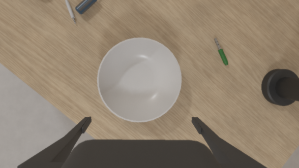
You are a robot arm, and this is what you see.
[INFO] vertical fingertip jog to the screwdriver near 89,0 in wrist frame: Up 16.0cm
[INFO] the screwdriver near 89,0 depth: 37.7cm
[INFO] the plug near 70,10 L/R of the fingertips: Left
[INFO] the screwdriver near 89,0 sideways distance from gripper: Left 11.1cm
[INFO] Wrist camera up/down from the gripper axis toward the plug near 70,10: Up
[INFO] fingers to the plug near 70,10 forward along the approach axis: 24.1cm
